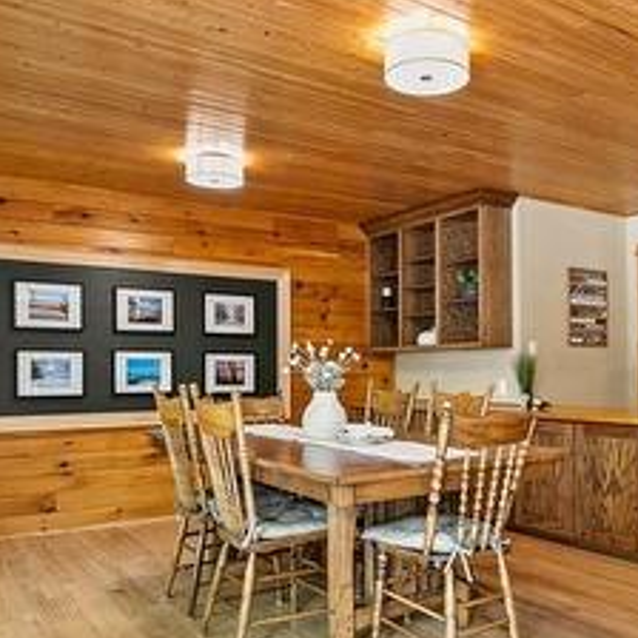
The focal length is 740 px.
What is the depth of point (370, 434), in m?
3.486
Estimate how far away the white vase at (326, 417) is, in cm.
355.2
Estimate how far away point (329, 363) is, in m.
3.471
